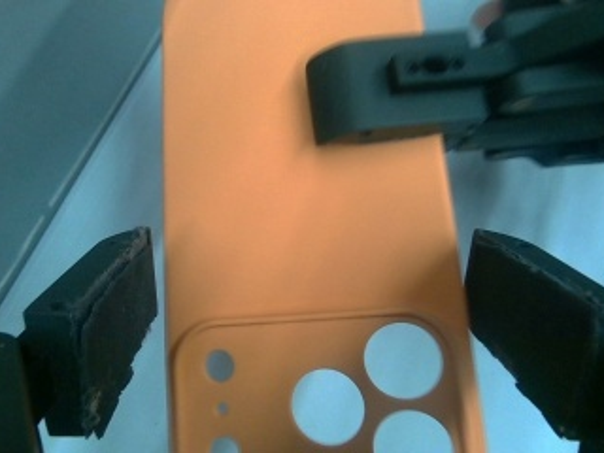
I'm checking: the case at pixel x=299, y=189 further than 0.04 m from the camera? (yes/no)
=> Yes
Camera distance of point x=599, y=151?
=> ~0.131 m
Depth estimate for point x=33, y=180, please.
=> ~0.150 m
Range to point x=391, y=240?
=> ~0.096 m
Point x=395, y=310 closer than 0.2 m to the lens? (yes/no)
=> Yes
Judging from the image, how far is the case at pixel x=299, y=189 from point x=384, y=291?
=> ~0.032 m
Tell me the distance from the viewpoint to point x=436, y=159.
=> ~0.099 m
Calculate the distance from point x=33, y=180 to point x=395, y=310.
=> ~0.143 m
